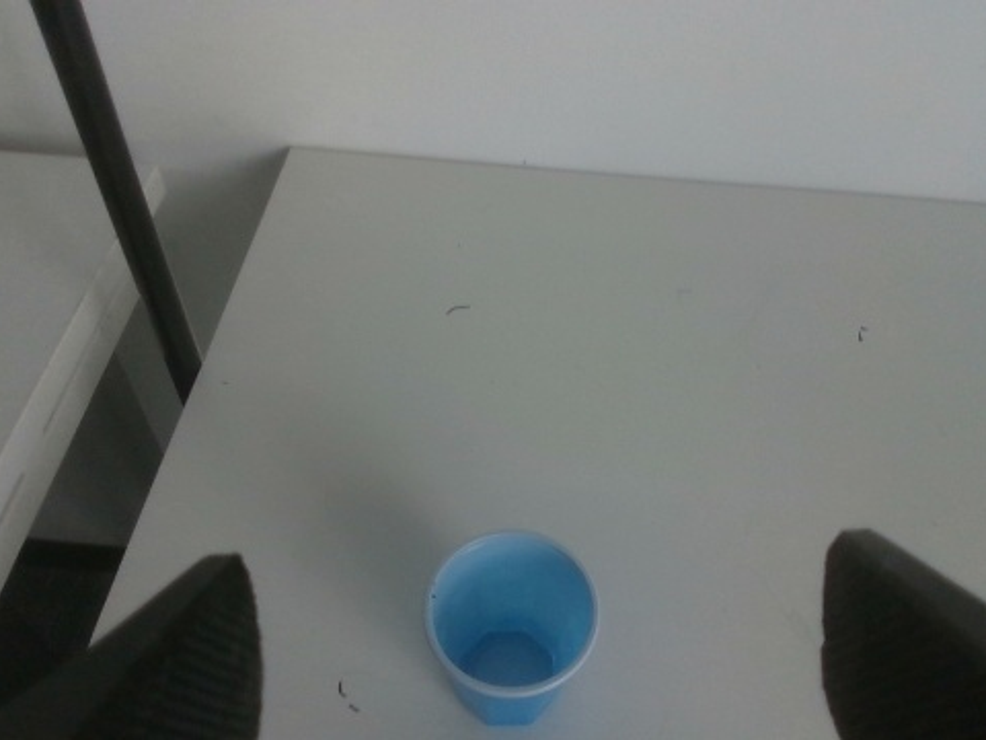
The black pole located at (97, 132): lateral and vertical shift needed to align the TCP? Report lengths in mm. Answer: Left by 212 millimetres; up by 17 millimetres.
Approach-axis distance from fingertips to the black pole located at (97, 132), please. Report lengths in mm. Answer: About 373 millimetres.
If the end effector travels 500 millimetres straight along where it's pointed, does it stop short of the cup located at (512, 599)? Answer: No.
What is the lateral distance, with direction, from the gripper tips to the cup located at (512, 599)? Report lengths in mm. Answer: Left by 7 millimetres.
